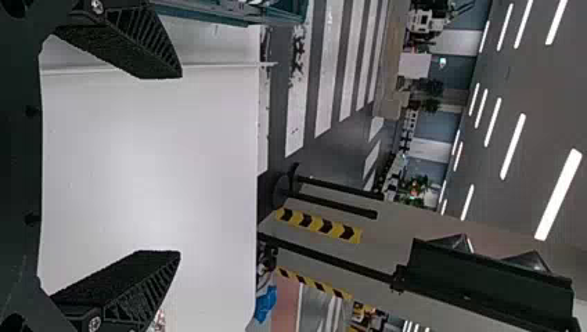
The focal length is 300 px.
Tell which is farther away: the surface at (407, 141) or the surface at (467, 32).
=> Between the surface at (467, 32) and the surface at (407, 141), the one that lies farther from the camera is the surface at (407, 141).
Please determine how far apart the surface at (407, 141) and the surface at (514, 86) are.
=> The surface at (514, 86) lies at a distance from the surface at (407, 141) of about 8.71 m.
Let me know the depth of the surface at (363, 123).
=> The image puts the surface at (363, 123) at a depth of 5.83 m.
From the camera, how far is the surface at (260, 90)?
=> The image puts the surface at (260, 90) at a depth of 2.12 m.
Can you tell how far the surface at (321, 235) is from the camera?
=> The depth of the surface at (321, 235) is 2.65 m.
